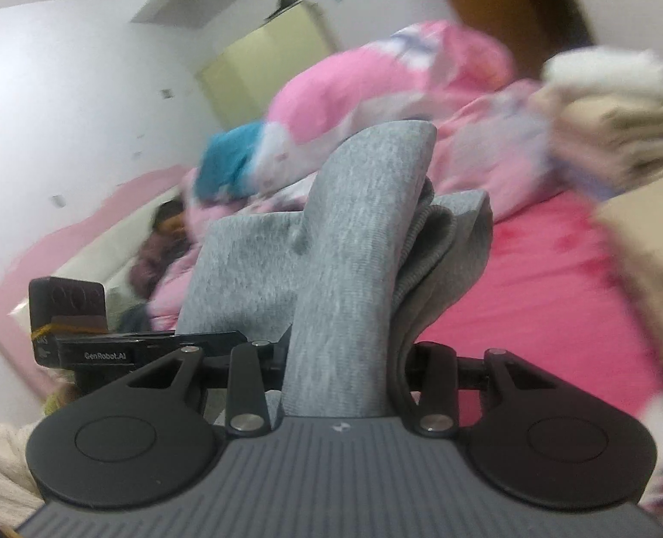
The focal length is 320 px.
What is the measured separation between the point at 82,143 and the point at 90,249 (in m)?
0.646

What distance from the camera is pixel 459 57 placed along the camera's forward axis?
66.6 cm

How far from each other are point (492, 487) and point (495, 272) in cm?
47.8

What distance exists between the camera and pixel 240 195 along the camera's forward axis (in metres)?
1.057

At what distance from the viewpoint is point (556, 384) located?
0.062 metres

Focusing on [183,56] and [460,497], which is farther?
[183,56]

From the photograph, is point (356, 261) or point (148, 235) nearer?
point (356, 261)

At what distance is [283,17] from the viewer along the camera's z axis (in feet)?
6.052

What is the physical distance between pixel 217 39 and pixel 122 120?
1.454 metres

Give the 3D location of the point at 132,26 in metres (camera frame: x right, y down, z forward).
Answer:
(-1.591, -1.863, 1.614)

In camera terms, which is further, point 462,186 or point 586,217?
point 462,186

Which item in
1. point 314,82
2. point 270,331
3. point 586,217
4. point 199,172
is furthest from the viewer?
point 199,172

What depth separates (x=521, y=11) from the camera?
1.469 m

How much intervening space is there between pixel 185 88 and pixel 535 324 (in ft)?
8.933

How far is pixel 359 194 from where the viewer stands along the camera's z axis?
9.4 cm

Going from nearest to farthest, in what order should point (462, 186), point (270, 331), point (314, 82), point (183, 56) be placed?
point (270, 331), point (462, 186), point (314, 82), point (183, 56)

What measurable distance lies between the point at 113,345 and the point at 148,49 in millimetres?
2698

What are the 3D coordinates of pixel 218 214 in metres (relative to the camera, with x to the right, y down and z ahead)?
(-0.417, -0.197, 1.124)

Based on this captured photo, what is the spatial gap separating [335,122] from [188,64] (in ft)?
7.590

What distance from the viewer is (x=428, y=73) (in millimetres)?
670

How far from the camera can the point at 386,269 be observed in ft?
0.280

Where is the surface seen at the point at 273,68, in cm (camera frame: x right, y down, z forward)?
(-45.3, -152.1, 208.4)

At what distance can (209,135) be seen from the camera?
2.244 meters
